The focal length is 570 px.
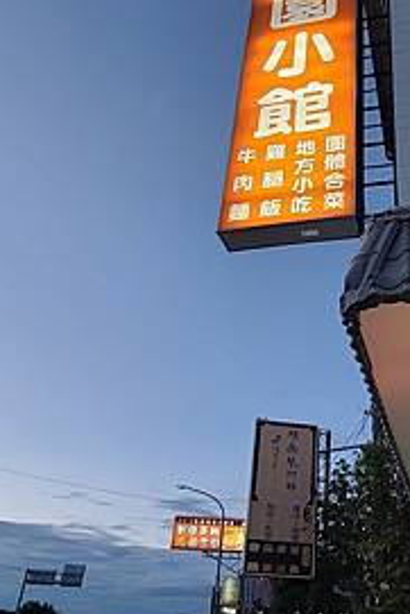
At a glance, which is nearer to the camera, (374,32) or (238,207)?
(238,207)

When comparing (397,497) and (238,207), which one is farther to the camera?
(397,497)

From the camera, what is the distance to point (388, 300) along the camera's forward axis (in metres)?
3.31

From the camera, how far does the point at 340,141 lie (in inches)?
199

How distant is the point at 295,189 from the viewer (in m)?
4.95

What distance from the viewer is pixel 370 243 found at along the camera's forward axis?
12.7 feet

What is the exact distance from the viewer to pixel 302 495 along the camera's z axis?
35.6ft

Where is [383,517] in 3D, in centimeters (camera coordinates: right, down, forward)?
(304, 354, 904)

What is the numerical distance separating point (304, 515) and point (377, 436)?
211 centimetres

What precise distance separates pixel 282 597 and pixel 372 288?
765 inches

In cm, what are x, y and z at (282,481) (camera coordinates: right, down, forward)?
(161, 352, 1111)

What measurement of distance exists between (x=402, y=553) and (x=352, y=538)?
4.39m

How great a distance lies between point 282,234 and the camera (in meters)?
4.89

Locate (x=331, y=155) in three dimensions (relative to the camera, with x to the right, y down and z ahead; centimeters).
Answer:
(116, -133, 499)

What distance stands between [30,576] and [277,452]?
49.3 metres

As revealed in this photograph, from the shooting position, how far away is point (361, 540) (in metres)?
10.0

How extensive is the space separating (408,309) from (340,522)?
12.0m

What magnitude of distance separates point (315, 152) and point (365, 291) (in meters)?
2.13

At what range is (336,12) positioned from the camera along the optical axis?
6.11m

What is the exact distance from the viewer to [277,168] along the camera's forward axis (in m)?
5.17
